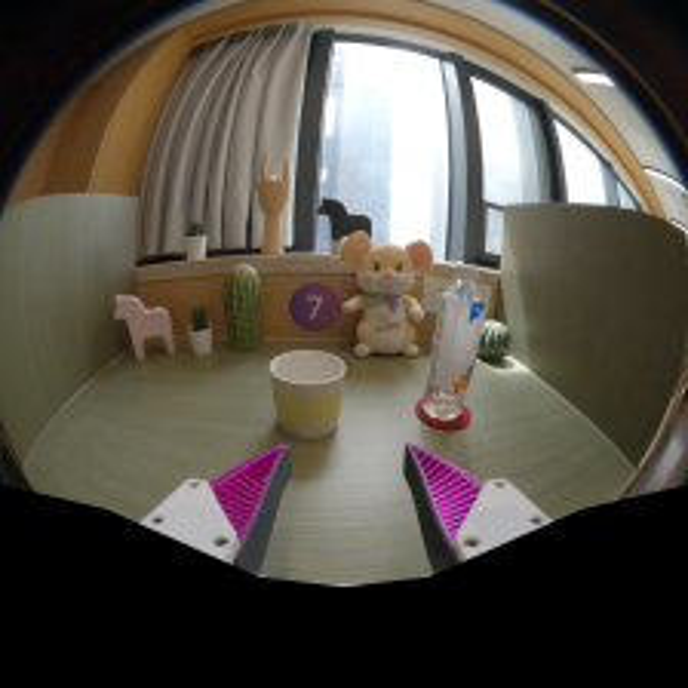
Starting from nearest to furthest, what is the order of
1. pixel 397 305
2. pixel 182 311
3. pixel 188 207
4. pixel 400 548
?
pixel 400 548
pixel 397 305
pixel 182 311
pixel 188 207

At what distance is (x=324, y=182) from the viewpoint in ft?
3.463

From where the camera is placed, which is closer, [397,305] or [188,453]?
[188,453]

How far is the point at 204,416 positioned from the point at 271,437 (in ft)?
0.378

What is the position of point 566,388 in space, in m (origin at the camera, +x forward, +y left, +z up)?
(0.394, -0.449, -0.092)

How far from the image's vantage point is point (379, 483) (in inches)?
10.13

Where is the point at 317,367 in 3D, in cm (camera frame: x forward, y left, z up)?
(36.4, 3.7, -3.2)

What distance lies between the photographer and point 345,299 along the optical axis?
24.65 inches

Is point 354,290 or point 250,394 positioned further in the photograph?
point 354,290

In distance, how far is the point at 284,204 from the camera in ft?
2.049

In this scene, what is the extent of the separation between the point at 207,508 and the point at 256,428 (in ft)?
0.885

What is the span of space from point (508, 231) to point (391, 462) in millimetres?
633

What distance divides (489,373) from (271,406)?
1.430 ft

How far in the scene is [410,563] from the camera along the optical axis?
0.162 metres

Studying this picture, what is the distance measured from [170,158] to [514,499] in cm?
116.7

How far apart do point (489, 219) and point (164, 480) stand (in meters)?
1.501

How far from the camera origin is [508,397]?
41.5cm

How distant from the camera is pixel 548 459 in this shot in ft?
0.847

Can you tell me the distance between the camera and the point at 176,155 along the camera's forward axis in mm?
625

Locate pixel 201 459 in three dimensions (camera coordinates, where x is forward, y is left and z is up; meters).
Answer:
(0.264, 0.171, -0.138)

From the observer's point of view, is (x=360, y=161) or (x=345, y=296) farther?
(x=360, y=161)

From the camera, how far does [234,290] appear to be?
1.664 ft

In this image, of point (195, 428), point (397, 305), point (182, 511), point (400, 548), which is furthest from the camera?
point (397, 305)
